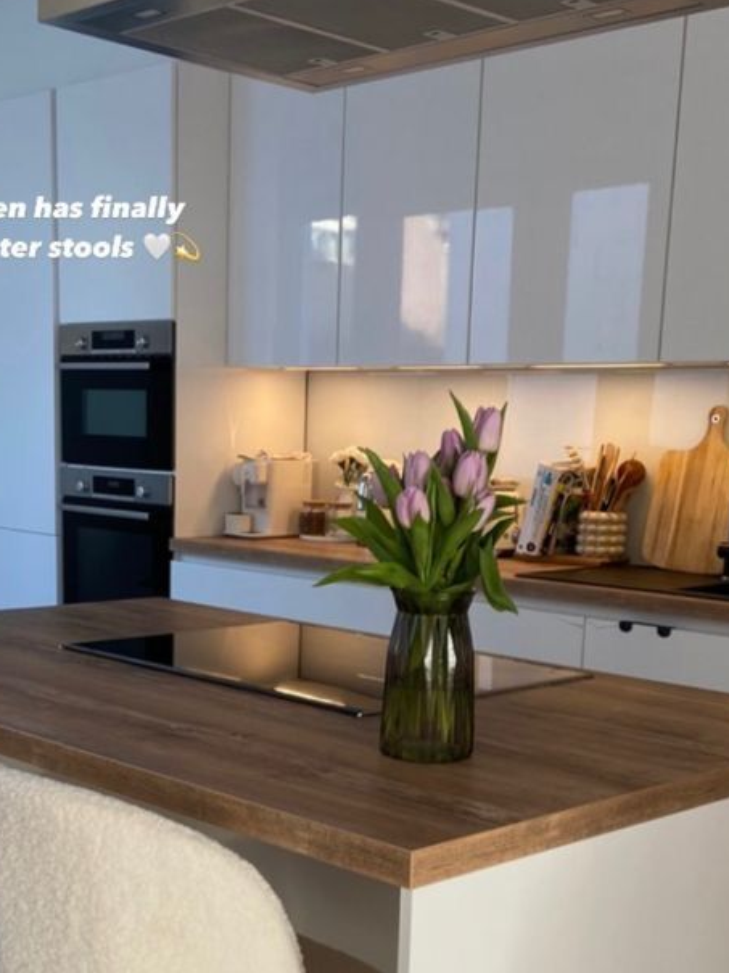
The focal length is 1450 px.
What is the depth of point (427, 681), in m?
1.660
